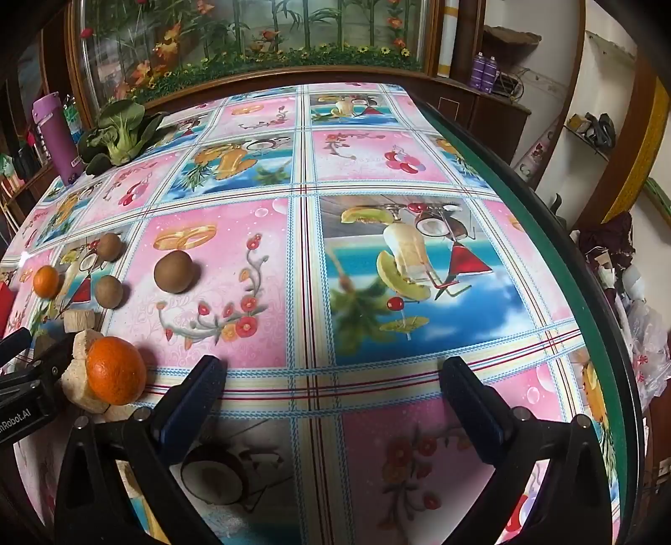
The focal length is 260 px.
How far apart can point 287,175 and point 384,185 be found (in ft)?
0.266

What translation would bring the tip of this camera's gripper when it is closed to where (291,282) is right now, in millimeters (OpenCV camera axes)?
(-23, -37, 9)

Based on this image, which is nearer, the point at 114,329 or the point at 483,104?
the point at 114,329

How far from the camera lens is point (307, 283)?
0.453 ft

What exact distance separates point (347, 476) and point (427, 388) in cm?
5.2

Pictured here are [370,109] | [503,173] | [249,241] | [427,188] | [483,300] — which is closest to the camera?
[483,300]

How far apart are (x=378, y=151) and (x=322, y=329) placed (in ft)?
0.657

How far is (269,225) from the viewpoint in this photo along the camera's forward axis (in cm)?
16.5

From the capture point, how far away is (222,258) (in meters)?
0.148

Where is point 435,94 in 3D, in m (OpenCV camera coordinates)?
(0.488, -0.900, 0.911)

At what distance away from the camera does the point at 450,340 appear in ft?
0.386

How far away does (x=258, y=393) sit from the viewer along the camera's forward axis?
10.3 cm

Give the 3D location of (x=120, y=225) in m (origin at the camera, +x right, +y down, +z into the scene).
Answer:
(-0.193, -0.052, 0.172)

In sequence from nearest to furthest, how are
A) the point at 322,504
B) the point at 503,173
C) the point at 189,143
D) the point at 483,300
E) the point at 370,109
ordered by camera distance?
the point at 322,504 → the point at 483,300 → the point at 503,173 → the point at 189,143 → the point at 370,109

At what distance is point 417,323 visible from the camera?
0.124 meters

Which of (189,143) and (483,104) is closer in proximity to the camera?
(189,143)

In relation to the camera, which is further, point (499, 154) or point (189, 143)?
point (499, 154)

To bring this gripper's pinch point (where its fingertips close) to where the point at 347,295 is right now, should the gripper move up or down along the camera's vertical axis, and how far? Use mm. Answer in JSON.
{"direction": "up", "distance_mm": 30}

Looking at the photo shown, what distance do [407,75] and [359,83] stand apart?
2.625 ft

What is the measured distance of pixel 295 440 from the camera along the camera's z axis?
0.298ft

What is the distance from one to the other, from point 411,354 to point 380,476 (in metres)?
0.058

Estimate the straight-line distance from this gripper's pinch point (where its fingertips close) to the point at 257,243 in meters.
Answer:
0.082

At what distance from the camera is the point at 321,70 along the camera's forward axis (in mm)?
810

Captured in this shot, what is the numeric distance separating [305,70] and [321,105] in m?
0.794

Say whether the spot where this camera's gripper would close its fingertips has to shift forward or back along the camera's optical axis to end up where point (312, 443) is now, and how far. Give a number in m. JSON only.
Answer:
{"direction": "back", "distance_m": 0.039}

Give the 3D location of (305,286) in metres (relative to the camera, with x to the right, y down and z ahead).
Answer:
(-0.014, 0.002, 0.137)

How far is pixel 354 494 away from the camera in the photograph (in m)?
0.077
